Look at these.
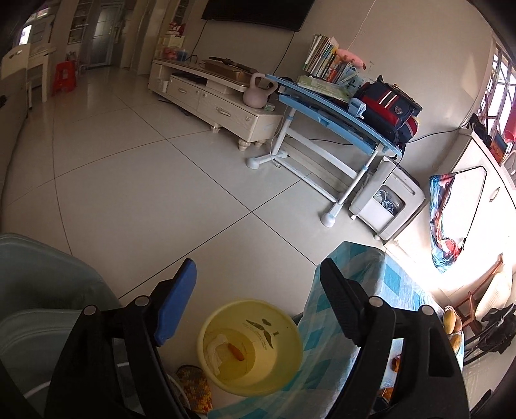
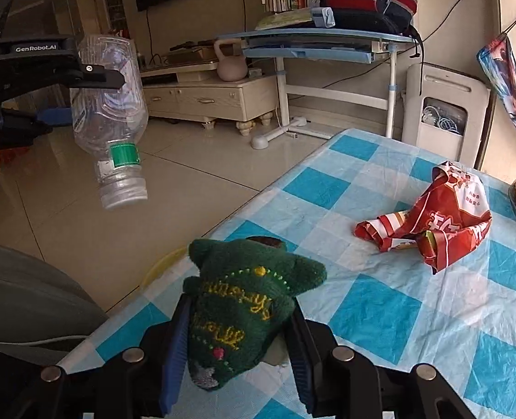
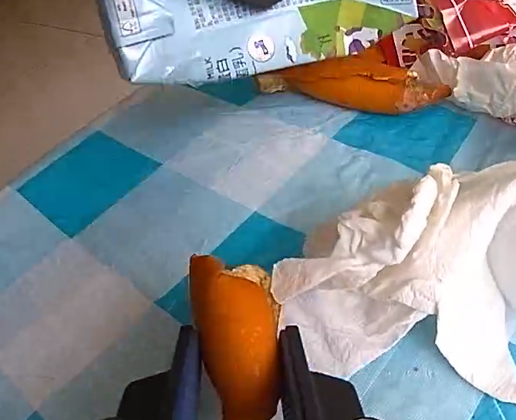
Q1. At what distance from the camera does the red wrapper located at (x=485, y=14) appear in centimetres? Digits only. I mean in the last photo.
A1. 20.6

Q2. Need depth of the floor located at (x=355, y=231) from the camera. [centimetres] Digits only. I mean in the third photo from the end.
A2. 114.9

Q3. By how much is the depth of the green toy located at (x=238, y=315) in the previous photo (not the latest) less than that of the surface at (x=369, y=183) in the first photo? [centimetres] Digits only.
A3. 95.7

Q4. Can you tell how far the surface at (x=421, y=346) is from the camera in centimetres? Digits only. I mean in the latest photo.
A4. 13.9

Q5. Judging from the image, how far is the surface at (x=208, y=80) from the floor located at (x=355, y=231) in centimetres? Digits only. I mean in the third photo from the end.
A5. 153.5

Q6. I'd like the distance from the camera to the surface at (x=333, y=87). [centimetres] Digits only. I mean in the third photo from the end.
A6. 90.3

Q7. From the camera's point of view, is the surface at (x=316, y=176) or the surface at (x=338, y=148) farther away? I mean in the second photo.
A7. surface at (x=338, y=148)

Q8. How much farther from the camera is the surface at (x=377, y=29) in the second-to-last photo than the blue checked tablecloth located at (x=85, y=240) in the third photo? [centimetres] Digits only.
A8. 54.5

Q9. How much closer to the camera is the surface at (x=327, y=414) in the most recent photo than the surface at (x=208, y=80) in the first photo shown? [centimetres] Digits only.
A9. 120.5

